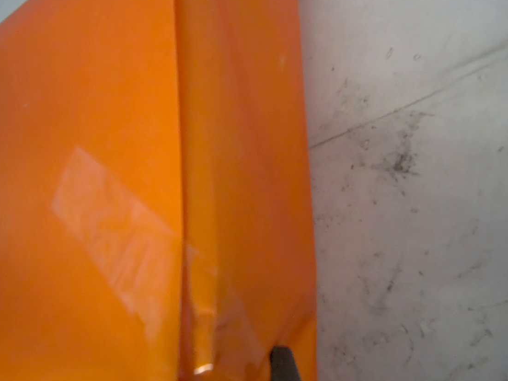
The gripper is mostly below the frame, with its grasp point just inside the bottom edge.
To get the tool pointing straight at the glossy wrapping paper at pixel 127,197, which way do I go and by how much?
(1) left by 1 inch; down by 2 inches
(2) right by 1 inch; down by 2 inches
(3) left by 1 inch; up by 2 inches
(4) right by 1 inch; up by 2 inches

3

